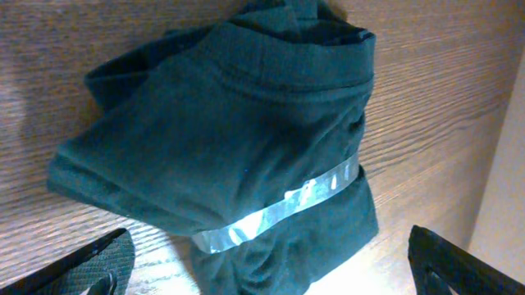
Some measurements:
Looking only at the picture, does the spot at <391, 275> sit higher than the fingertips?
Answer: No.
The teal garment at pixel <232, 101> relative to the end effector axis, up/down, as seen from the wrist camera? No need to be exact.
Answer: Up: 2 inches.
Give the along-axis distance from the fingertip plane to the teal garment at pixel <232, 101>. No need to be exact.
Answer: 1 inch.
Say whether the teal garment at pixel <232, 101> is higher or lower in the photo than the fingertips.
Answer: In the photo, the teal garment at pixel <232, 101> appears higher than the fingertips.
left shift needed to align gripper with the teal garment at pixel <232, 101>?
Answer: Yes.
